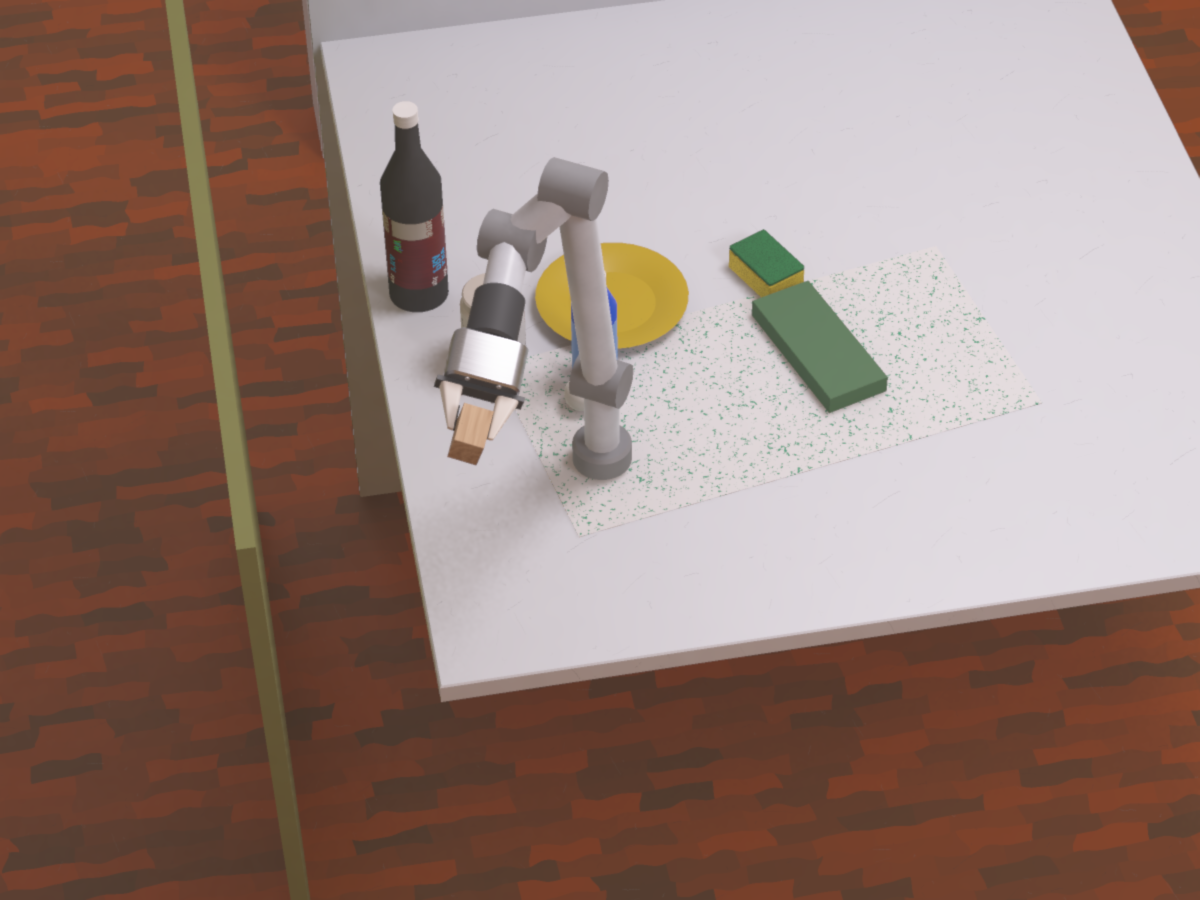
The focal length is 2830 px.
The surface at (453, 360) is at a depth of 292 cm.
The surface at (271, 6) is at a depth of 552 cm.
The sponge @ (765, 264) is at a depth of 357 cm.
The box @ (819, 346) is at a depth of 349 cm.
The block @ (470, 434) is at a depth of 289 cm.
